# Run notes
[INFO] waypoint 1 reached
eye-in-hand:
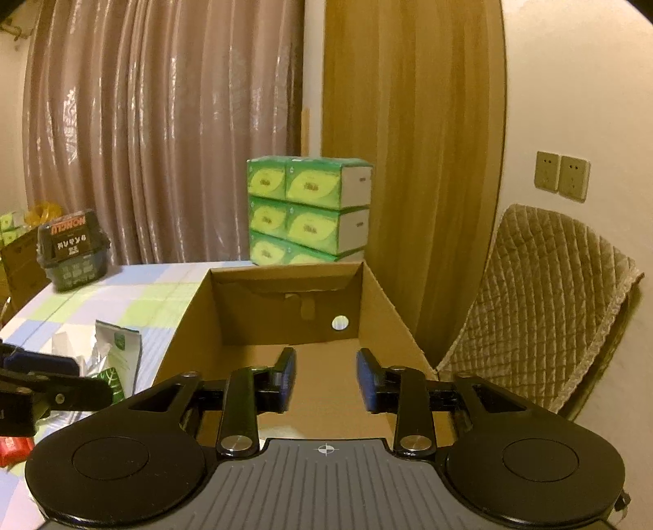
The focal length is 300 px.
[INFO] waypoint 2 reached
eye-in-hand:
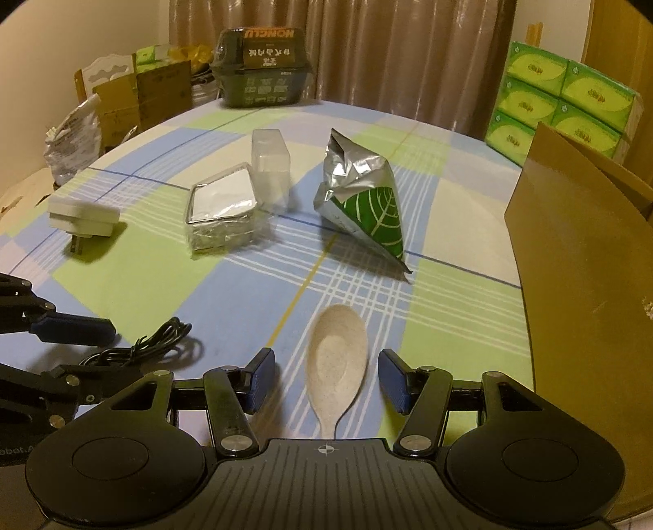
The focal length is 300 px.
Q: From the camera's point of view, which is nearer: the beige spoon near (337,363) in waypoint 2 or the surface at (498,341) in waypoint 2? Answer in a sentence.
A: In the depth comparison of the beige spoon near (337,363) in waypoint 2 and the surface at (498,341) in waypoint 2, the closer one is the beige spoon near (337,363) in waypoint 2.
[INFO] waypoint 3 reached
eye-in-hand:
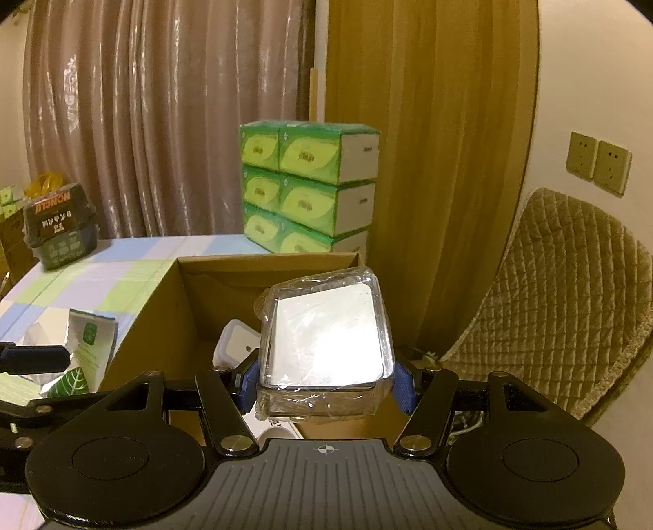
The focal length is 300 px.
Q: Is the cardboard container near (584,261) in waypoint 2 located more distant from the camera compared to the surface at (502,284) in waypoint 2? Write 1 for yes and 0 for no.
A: 0
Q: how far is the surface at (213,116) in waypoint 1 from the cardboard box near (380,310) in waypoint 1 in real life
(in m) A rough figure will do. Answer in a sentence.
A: The cardboard box near (380,310) in waypoint 1 and the surface at (213,116) in waypoint 1 are 1.39m apart.
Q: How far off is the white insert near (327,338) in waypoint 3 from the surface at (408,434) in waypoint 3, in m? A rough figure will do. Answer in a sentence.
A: The estimated distance from the white insert near (327,338) in waypoint 3 to the surface at (408,434) in waypoint 3 is 0.07m.
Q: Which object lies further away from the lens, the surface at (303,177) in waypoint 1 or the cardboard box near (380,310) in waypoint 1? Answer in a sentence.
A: Of the two, the surface at (303,177) in waypoint 1 and the cardboard box near (380,310) in waypoint 1, the farther is the surface at (303,177) in waypoint 1.
